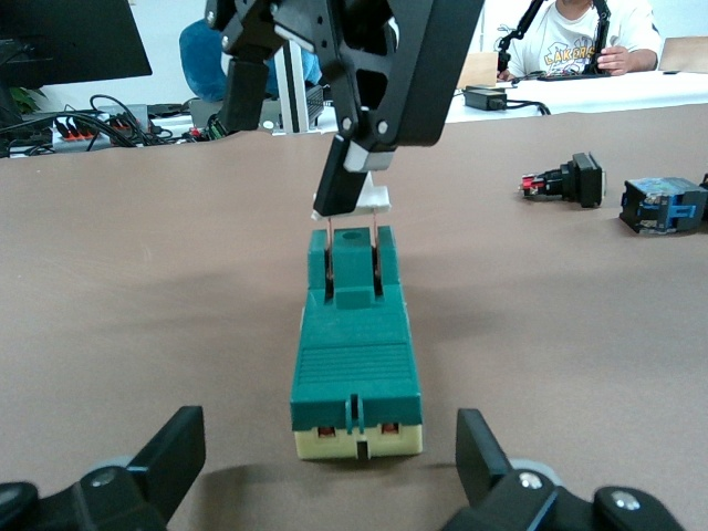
Is the load switch at (x=355, y=353) further away from the camera than the point at (x=225, y=311)? (Y/N) Answer: N.
Depth check: is the point at (x=413, y=206) in front of the point at (x=280, y=350) from the camera's point of view? (Y/N) Answer: N.
I'd like the distance from the camera to the point at (x=16, y=261). (in inches) Answer: 13
What's the camera depth reading for the point at (x=458, y=353) in inches? Answer: 8
I'd like the distance from the camera to the point at (x=542, y=370). (in inches) Answer: 7
Is distance camera to the point at (x=40, y=403) smaller than 12in? (Y/N) Answer: Y.
